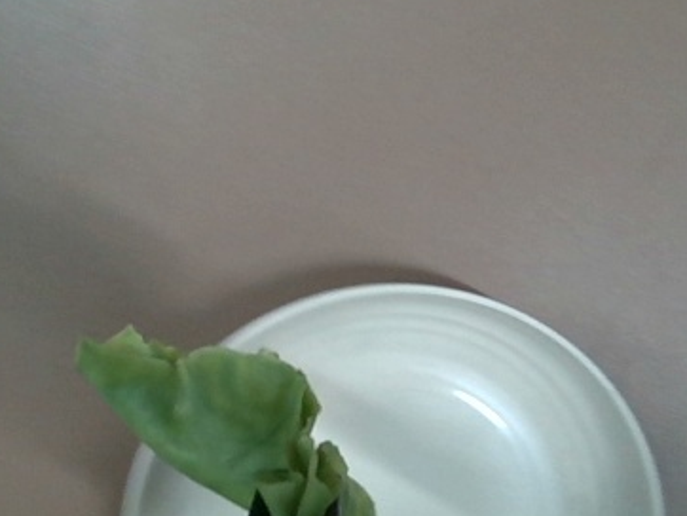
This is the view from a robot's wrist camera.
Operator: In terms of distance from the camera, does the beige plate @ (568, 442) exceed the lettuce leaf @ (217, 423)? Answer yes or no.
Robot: Yes
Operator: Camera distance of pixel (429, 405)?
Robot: 28.4 centimeters
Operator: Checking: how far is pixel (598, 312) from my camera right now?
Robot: 28.9 centimeters
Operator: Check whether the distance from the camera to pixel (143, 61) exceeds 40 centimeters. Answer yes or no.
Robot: No
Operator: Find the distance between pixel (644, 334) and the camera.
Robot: 29.0 centimeters
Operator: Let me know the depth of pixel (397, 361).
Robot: 28.1 centimeters
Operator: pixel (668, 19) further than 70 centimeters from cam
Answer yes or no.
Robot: No
